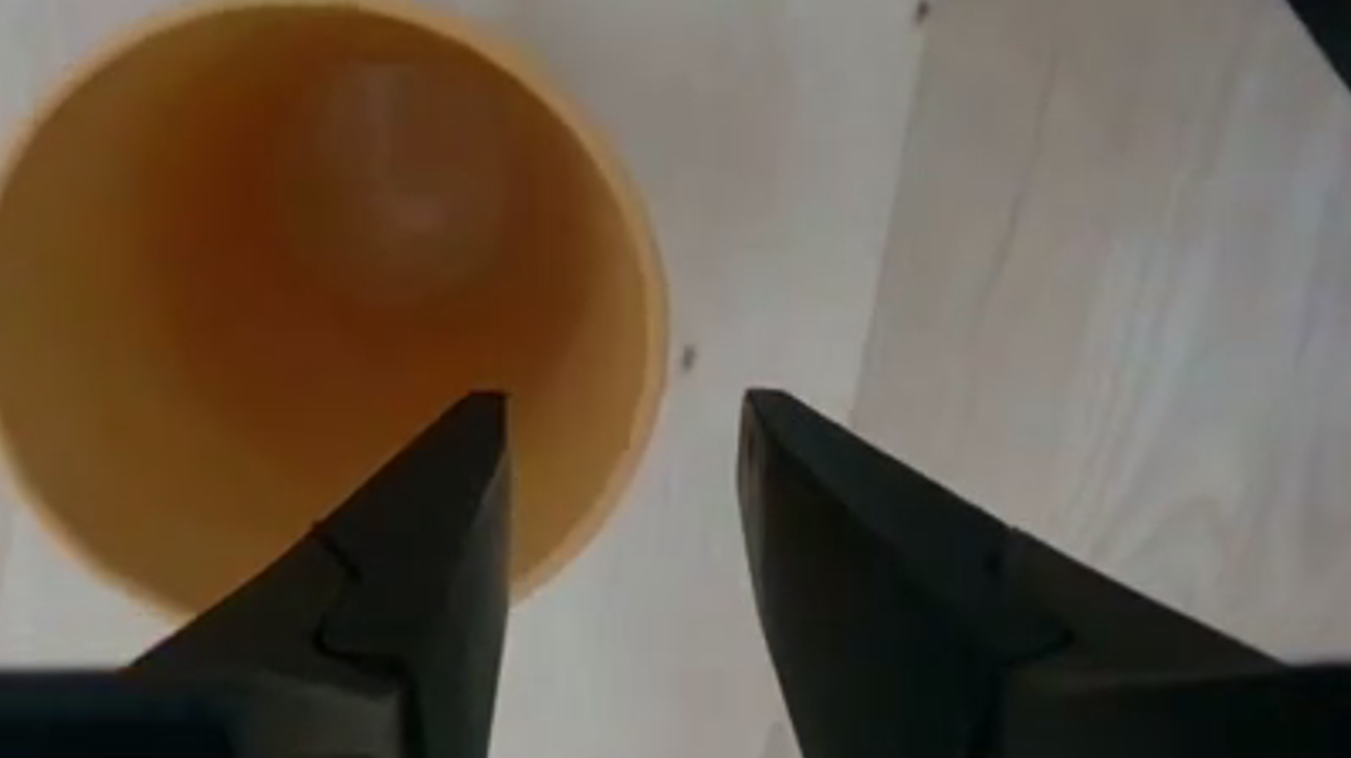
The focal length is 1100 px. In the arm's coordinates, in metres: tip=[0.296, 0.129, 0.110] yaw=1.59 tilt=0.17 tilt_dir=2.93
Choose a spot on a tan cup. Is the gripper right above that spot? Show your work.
Tan cup: pixel (313, 228)
Spot straight below the gripper: (564, 255)
Offset right in the picture: about -0.049 m
Offset up in the picture: about 0.006 m
Picture right, in the arm's axes = (cos(yaw), sin(yaw)) = (cos(1.59), sin(1.59)) = (-0.019, 1.000)
Picture up, in the arm's axes = (-sin(yaw), cos(yaw)) = (-1.000, -0.019)
Move = offset right * picture right + offset up * picture up = -0.049 * (-0.019, 1.000) + 0.006 * (-1.000, -0.019) = (-0.005, -0.049) m
New position = tip + move = (0.296, 0.129) + (-0.005, -0.049) = (0.291, 0.080) m
Length of the move = sqrt((-0.005)^2 + (-0.049)^2) = 0.049 m
Lined up (within 0.02 m)? 0.049 >= 0.02, so no
